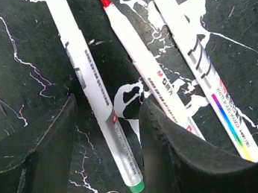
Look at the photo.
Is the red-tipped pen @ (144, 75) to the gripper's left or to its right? right
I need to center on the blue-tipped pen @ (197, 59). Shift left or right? right
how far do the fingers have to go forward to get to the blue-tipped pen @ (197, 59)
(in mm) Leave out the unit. 8
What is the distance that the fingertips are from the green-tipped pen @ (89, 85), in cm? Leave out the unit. 1.6
